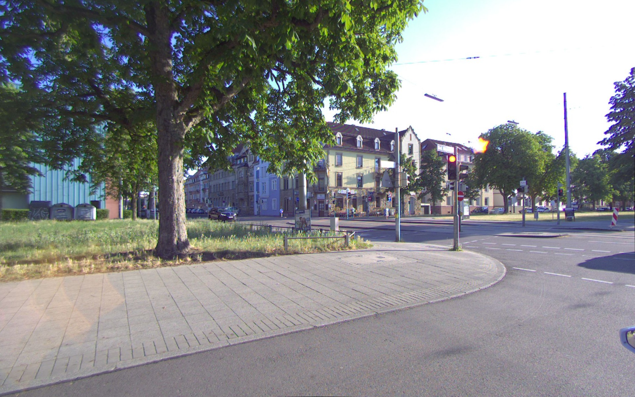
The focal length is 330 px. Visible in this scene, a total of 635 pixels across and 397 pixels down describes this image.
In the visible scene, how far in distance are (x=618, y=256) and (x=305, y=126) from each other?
984cm

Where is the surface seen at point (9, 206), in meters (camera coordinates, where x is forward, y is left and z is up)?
(29.10, 27.74, -0.45)

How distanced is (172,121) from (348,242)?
5866 millimetres

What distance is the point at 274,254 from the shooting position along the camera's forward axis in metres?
8.28

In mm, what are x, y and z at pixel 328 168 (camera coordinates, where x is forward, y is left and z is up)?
(55930, -1528, 5290)

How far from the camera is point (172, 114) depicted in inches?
299

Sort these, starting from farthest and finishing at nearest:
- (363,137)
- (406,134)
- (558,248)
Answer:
(406,134)
(363,137)
(558,248)

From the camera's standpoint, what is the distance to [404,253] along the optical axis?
889 centimetres

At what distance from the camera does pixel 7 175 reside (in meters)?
23.9

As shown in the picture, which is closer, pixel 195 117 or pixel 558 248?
pixel 195 117

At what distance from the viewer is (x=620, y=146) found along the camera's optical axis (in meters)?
30.8

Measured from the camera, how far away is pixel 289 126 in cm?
1195

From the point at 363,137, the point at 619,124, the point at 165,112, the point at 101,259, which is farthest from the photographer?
the point at 363,137

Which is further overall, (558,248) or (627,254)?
(558,248)

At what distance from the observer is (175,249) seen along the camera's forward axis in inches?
301

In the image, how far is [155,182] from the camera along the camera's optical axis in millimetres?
7610

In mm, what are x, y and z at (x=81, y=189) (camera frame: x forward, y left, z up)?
(38553, 28192, 1298)

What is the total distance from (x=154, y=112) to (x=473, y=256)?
8.97 meters

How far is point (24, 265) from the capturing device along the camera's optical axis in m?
6.30

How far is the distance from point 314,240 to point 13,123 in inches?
365

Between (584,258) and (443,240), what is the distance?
18.2ft

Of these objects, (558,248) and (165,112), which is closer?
(165,112)

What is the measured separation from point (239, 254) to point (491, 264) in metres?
6.15
